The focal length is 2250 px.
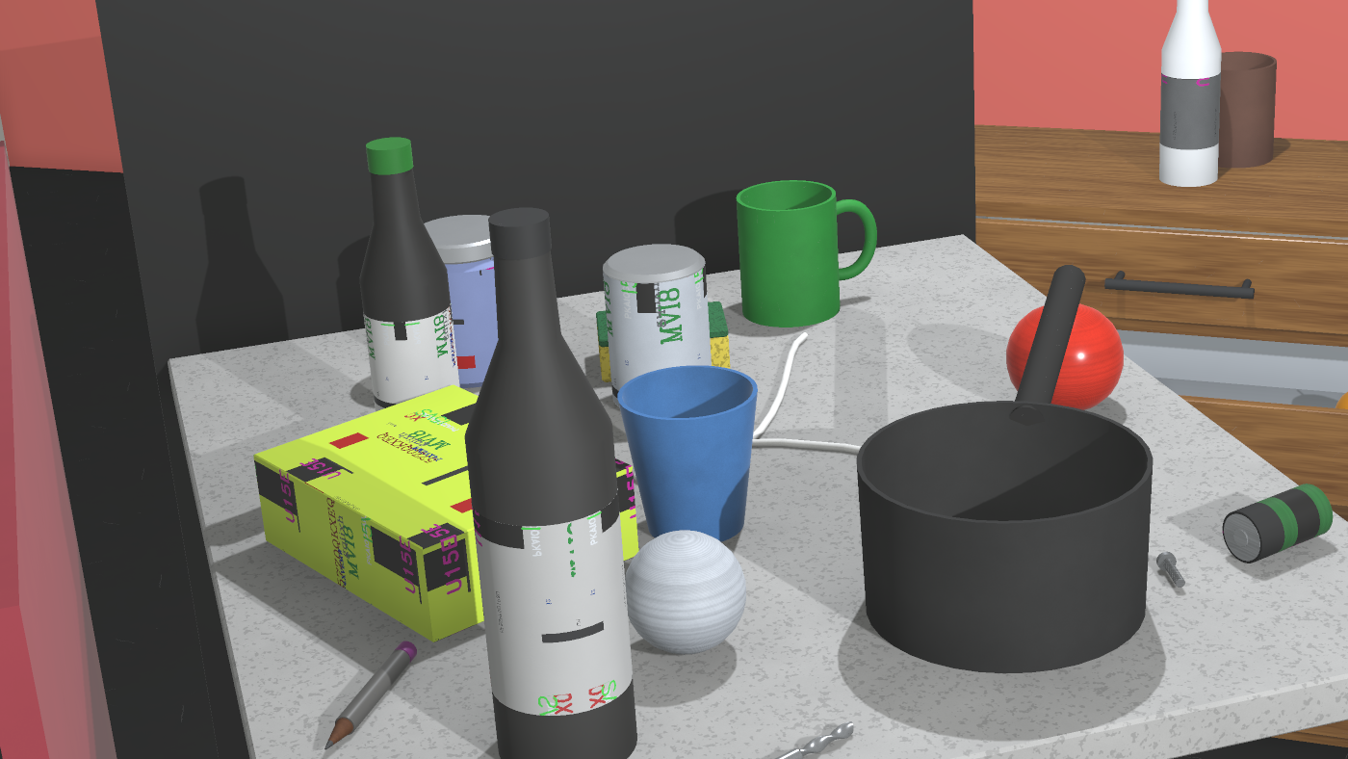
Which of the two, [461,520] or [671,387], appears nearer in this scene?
[461,520]

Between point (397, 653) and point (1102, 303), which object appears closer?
point (397, 653)

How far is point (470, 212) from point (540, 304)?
28.70 inches

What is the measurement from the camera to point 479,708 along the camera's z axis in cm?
126.4

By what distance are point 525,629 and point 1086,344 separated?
0.554 metres

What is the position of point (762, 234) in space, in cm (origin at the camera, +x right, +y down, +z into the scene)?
(6.9, -11.3, 175.7)

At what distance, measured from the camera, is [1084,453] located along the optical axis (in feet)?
4.477

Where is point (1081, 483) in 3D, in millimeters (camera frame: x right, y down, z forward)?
(249, 63, 1373)

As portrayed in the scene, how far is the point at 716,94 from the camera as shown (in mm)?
1853

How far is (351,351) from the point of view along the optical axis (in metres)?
1.793

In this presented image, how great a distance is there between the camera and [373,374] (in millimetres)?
1549

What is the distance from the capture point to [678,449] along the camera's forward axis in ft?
4.587

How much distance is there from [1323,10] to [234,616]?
2.815 m

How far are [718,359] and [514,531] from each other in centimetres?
57.9

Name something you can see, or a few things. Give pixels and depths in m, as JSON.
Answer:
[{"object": "bottle", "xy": [547, 523], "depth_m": 1.132}, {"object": "bolt", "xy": [1169, 566], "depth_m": 1.352}]

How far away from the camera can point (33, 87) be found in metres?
4.763

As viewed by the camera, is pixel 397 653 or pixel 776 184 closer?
pixel 397 653

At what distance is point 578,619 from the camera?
115.6 centimetres
